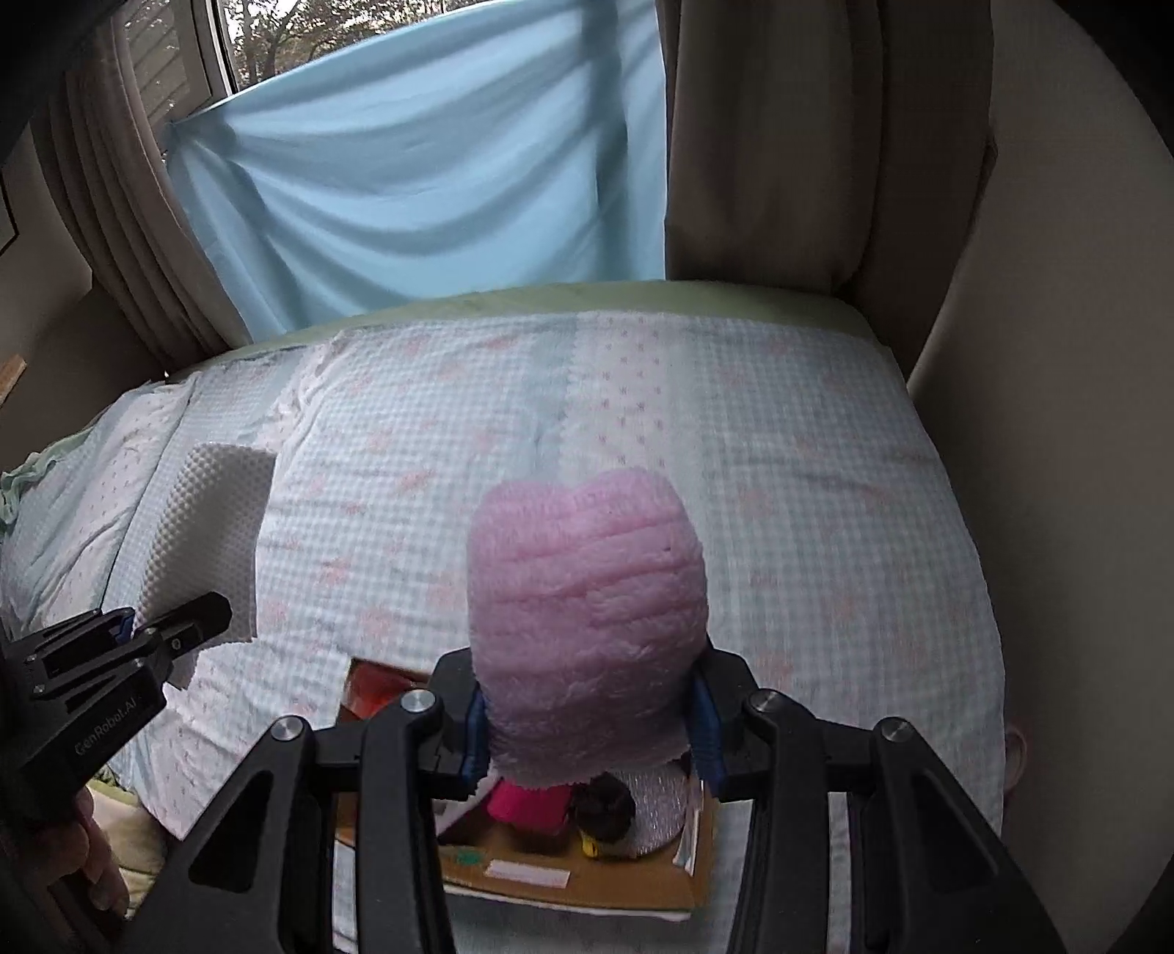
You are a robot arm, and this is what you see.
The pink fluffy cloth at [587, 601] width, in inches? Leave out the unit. 2.0
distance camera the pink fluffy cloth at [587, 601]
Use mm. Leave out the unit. 88
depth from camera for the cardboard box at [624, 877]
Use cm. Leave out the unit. 26.5
